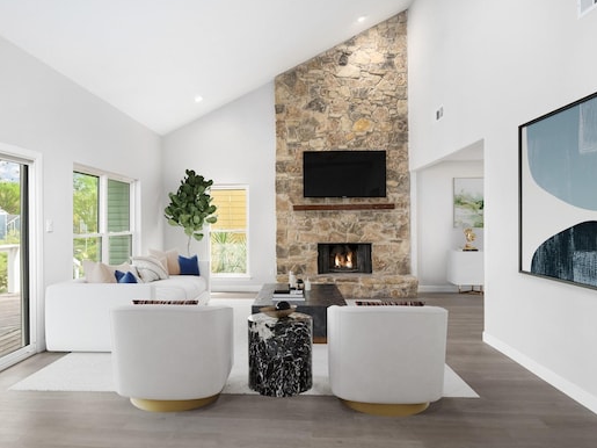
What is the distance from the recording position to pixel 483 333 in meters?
4.83

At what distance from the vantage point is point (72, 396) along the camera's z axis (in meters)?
3.19

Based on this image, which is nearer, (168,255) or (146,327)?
(146,327)

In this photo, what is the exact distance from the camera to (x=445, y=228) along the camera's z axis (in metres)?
8.05

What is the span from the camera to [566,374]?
3.35 metres

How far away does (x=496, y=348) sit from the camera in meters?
4.48

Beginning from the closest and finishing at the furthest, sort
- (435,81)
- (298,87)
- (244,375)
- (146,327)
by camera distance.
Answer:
1. (146,327)
2. (244,375)
3. (435,81)
4. (298,87)

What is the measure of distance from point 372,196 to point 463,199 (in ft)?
5.19

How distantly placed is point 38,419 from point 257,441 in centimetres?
140

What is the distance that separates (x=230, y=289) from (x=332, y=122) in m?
3.37

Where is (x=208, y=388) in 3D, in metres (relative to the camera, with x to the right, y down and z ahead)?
(-0.57, 1.03, 2.89)

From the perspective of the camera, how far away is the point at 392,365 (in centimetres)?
282

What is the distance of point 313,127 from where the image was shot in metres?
7.89

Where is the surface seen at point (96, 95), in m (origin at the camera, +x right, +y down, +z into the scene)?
(-2.45, -1.56, 5.48)

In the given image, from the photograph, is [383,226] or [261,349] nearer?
[261,349]

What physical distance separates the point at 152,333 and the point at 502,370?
2810 millimetres

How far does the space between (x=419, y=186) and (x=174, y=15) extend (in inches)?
199

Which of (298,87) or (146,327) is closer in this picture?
(146,327)

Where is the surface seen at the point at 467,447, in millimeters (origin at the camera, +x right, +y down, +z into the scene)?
(900, 1190, 2512)

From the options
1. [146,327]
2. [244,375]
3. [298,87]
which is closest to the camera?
[146,327]

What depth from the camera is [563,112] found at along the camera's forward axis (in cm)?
332

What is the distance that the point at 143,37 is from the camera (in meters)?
4.58

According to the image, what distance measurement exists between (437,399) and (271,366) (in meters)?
1.09
